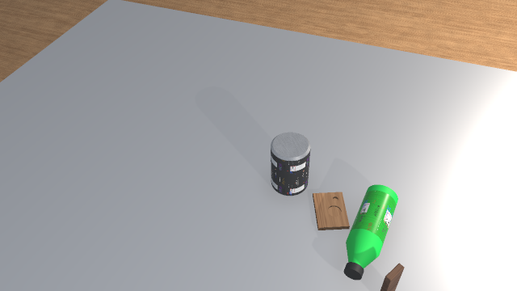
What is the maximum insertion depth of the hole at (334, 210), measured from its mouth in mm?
3
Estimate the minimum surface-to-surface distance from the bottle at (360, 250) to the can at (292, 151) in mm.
112
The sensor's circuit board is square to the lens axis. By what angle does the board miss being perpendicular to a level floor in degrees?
45
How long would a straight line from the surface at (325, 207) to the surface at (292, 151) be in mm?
129
